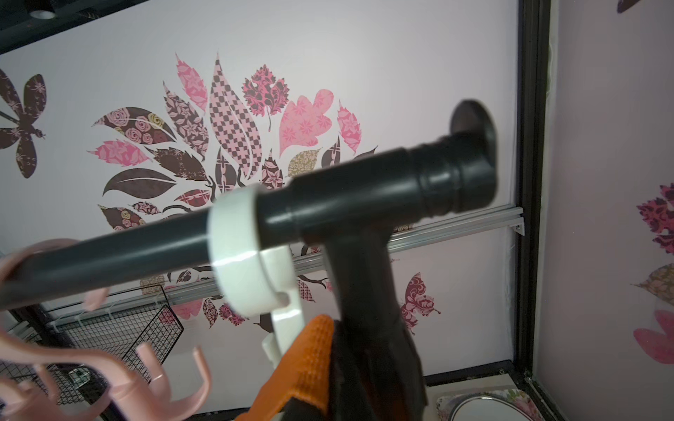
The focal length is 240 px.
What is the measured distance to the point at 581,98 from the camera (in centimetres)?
38.5

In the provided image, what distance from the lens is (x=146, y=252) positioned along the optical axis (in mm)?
81

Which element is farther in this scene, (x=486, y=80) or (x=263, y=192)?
(x=486, y=80)

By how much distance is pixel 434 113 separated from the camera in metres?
0.48

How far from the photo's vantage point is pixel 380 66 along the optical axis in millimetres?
449

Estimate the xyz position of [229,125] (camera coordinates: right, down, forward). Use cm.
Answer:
(-19.9, -14.4, 47.3)

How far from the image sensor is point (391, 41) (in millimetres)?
436

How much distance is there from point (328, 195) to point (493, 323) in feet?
2.63

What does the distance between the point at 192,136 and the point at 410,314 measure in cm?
67.2

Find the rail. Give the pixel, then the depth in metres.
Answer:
(347, 204), 0.073 metres

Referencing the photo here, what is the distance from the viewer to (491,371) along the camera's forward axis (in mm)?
664

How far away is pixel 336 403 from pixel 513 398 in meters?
0.78

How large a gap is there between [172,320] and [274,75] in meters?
0.62

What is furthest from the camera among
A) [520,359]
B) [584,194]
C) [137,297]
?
[520,359]

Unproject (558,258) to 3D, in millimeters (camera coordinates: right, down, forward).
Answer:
(479, 110, 491)

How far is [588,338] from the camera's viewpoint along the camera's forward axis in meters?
0.46

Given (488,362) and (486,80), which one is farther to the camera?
(488,362)

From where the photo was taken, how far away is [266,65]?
43.9 cm

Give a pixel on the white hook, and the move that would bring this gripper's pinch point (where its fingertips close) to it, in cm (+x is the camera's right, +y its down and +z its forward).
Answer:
[237, 251], offset (-2.8, -3.7, -2.4)
